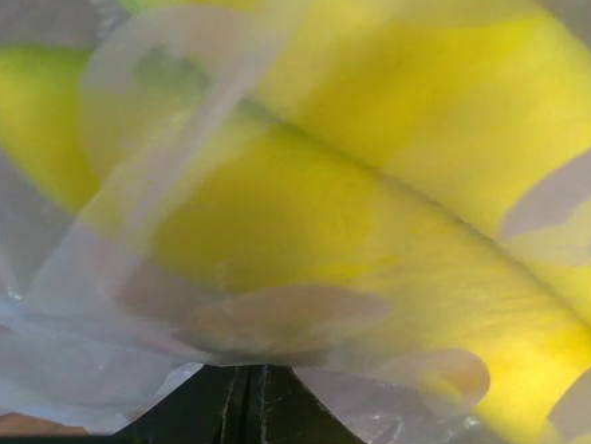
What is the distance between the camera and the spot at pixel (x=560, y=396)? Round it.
around 11 centimeters
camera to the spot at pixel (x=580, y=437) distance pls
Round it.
around 12 centimeters
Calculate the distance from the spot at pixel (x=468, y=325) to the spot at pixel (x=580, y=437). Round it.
around 4 centimeters
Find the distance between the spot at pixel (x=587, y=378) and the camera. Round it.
around 11 centimeters
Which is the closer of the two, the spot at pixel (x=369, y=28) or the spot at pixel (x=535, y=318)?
the spot at pixel (x=369, y=28)
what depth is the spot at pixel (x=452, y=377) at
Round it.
around 11 centimeters
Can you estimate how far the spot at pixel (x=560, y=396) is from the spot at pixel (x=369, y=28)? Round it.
around 9 centimeters
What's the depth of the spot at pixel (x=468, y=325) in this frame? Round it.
around 11 centimeters
